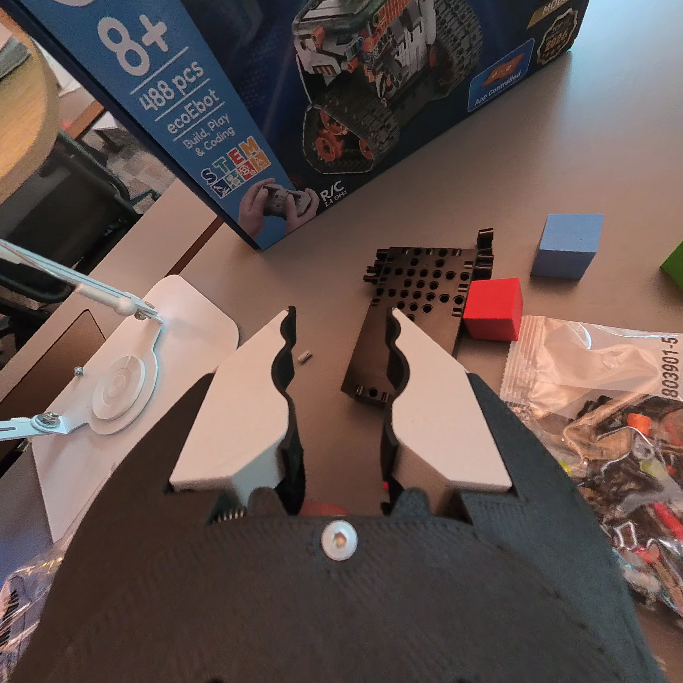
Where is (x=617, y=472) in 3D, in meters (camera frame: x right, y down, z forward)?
(0.117, 0.056, 0.122)

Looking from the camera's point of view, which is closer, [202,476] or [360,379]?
[202,476]

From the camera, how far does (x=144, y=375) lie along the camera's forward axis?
0.262m

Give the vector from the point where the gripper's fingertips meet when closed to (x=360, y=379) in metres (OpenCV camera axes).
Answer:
(0.011, 0.038, 0.015)

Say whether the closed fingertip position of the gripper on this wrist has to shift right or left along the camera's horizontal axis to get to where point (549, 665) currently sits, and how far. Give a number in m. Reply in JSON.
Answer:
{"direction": "right", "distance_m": 0.027}

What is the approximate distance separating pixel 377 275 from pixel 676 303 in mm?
158

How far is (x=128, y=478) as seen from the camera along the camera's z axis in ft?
0.205

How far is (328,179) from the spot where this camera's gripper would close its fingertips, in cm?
15.7

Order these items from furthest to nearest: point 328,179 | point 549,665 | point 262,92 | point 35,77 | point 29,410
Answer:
point 29,410 → point 328,179 → point 262,92 → point 35,77 → point 549,665

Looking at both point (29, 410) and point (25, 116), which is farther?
point (29, 410)

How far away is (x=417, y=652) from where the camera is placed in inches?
1.50

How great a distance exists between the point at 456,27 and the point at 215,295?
0.905ft

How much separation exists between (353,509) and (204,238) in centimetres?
32.2

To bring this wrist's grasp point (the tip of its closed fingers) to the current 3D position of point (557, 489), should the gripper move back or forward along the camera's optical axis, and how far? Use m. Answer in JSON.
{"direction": "back", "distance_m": 0.091}

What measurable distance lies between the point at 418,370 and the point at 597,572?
2.24 inches

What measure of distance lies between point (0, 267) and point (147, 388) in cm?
122.0

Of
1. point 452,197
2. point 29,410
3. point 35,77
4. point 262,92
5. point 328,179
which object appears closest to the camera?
point 35,77

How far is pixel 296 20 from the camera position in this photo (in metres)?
0.159

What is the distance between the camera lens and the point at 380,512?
0.518ft

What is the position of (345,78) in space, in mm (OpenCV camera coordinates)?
(3, -175, 190)

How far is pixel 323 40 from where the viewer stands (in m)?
0.169

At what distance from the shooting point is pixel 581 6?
21.1 centimetres

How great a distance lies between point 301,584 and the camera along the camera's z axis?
0.044 m

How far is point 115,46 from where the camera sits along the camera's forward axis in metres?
0.142

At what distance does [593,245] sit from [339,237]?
0.174 m

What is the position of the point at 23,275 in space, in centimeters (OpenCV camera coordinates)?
(-110.9, -23.0, 99.9)
